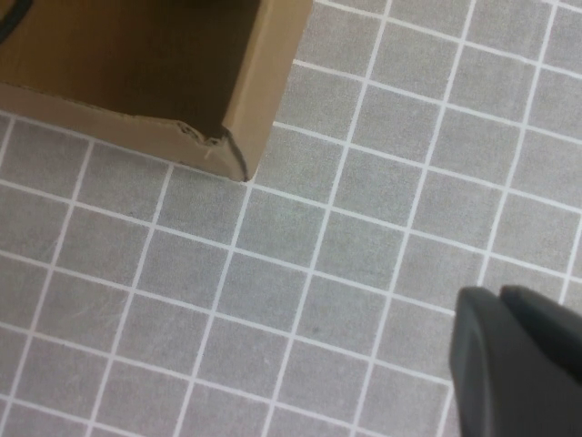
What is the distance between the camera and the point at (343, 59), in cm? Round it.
33 centimetres, roughly.

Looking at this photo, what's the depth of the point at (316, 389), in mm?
It's roughly 315 millimetres from the lens.

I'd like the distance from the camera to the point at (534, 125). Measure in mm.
Around 326 millimetres.

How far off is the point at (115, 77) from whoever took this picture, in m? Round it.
It's roughly 0.32 metres from the lens.

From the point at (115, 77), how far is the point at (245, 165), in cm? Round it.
They're about 11 centimetres apart.

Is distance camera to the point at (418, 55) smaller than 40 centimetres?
Yes.

